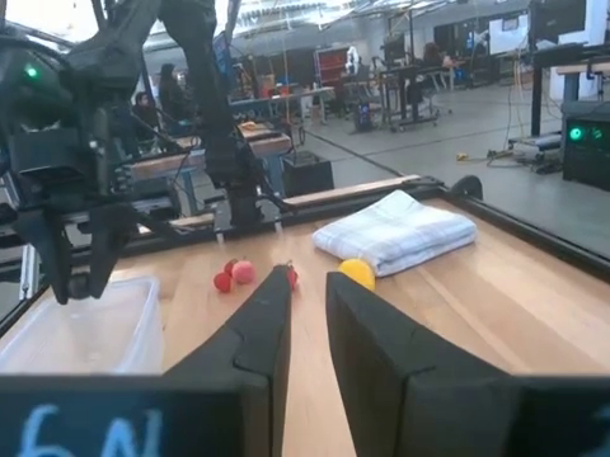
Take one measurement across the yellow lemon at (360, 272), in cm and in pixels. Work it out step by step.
True span ≈ 3.8 cm
Edges: (344, 262), (373, 280)
Apparent span = √((373 − 344)² + (280 − 262)²) = 34 px
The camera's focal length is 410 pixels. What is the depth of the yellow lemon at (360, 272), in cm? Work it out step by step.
Depth = focal length × true span ÷ apparent span = 410 × 3.8 ÷ 34 = 45.8 cm
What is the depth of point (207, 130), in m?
0.657
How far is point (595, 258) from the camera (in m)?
0.427
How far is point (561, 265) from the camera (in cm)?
45.6
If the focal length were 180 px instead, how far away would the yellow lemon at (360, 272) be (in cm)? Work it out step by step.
Depth = focal length × true span ÷ apparent span = 180 × 3.8 ÷ 34 = 20.1 cm
